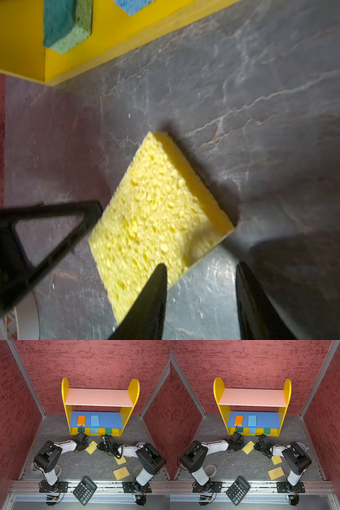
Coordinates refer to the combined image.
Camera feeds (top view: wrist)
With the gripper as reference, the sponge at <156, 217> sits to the left.
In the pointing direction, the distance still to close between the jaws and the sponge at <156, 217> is 2.9 centimetres.
